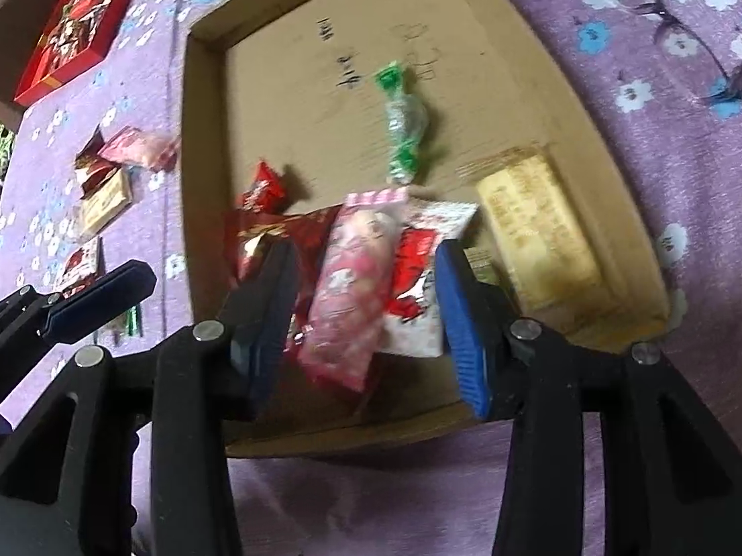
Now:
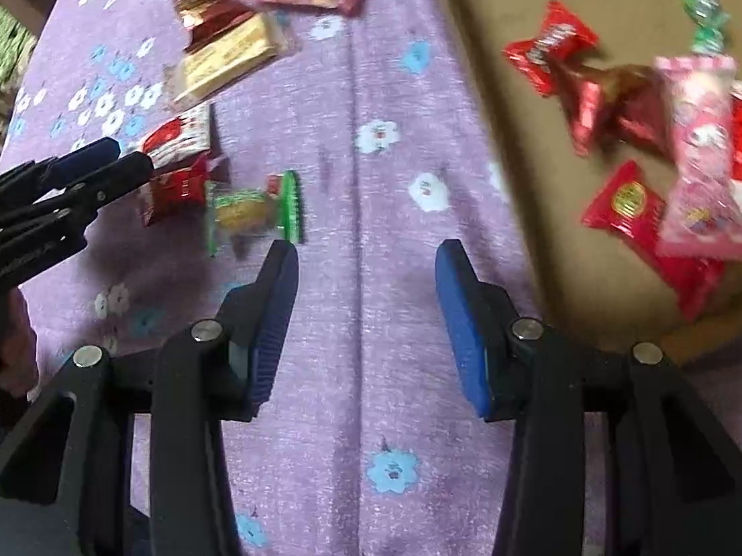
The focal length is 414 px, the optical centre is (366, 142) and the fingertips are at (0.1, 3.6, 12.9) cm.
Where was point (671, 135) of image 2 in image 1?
[319, 278]
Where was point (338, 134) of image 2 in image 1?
[156, 264]
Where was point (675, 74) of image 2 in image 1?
[345, 214]
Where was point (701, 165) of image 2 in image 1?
[323, 307]
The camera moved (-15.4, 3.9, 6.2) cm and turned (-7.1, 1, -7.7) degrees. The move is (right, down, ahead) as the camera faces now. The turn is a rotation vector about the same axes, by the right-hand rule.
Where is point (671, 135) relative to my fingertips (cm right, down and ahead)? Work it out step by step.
Same point in image 1: (319, 278)
Lens distortion: too large to triangulate
Depth by eye ~ 13.0 cm
Right of the camera ~ 12.0 cm
Down from the camera ~ -0.2 cm
Offset = (right, down, depth) - fingertips = (12.0, -0.2, 13.0) - (0.1, 3.6, 12.9) = (11.9, -3.8, 0.1) cm
Between the fingers? no
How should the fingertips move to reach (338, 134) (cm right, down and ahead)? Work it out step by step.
Same point in image 1: (156, 264)
Lens distortion: too large to triangulate
Depth by eye ~ 21.0 cm
Right of the camera = (x - centre x) * depth / focal length = (338 - 366) * 21.0 / 414 = -1.4 cm
Down from the camera = (y - centre y) * depth / focal length = (134 - 142) * 21.0 / 414 = -0.4 cm
Offset = (right, down, depth) - fingertips = (-1.4, -0.4, 21.0) - (0.1, 3.6, 12.9) = (-1.5, -4.0, 8.1) cm
Between the fingers? no
